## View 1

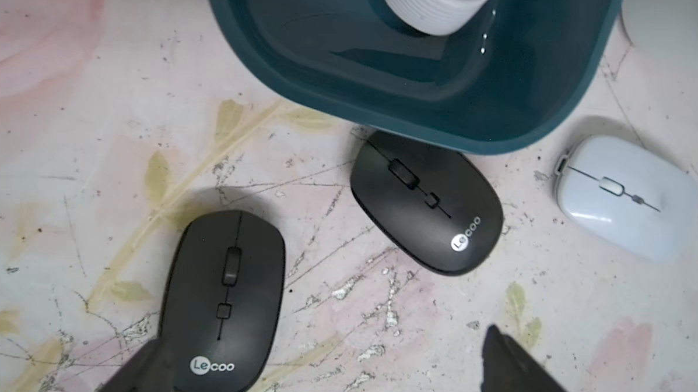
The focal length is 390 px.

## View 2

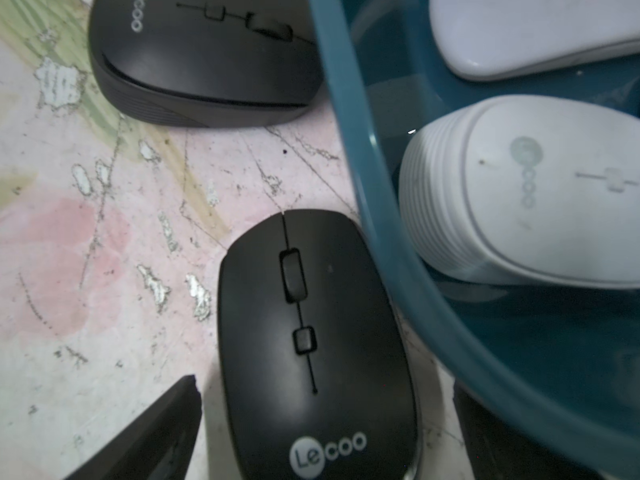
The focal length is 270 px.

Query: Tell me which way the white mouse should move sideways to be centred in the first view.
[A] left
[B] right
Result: A
